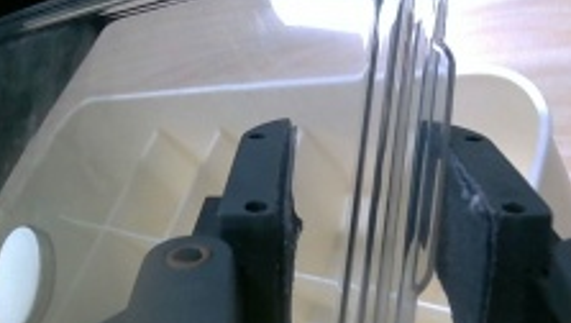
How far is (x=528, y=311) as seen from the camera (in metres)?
0.075

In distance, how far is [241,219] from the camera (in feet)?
0.251

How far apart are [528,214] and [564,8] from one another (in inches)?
8.61

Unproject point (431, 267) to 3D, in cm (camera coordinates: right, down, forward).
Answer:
(2.5, 1.8, 9.5)

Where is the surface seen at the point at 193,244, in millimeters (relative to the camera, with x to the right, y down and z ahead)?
(-12, 11, 73)

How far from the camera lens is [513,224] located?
2.88 inches

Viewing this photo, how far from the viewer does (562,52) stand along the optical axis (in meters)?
0.241

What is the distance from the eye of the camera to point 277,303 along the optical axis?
0.080 m

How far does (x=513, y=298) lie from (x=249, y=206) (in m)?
0.039

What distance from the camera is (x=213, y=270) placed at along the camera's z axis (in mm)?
68

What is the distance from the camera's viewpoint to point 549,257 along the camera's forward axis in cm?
7.4

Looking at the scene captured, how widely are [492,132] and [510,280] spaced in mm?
115

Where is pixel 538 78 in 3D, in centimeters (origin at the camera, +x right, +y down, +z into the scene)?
(11.3, -3.7, 24.2)

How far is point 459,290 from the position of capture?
85 millimetres

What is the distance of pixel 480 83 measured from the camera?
0.545 feet
